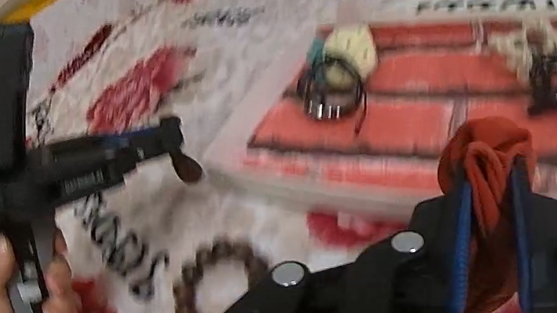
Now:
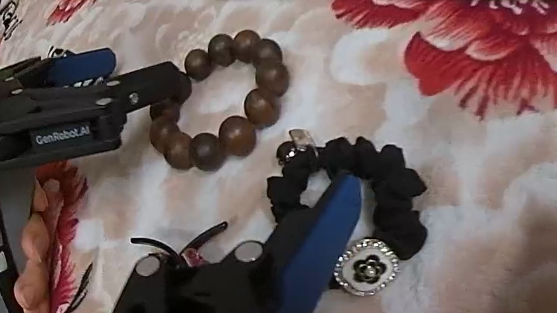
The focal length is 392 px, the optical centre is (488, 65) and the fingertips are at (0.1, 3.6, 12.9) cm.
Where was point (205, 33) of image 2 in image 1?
[211, 225]
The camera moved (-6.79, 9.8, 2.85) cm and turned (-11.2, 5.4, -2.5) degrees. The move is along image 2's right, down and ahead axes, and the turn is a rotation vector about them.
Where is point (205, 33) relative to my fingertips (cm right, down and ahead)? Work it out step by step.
Same point in image 1: (211, 225)
Lens distortion: too large to triangulate
Estimated depth ≈ 22.1 cm
Right of the camera ≈ -19.8 cm
Down from the camera ≈ -2.2 cm
Offset = (right, down, depth) - fingertips = (-19.8, -2.2, 22.1) - (0.1, 3.6, 12.9) = (-19.9, -5.8, 9.2) cm
Would closing now pinch that exact spot? no
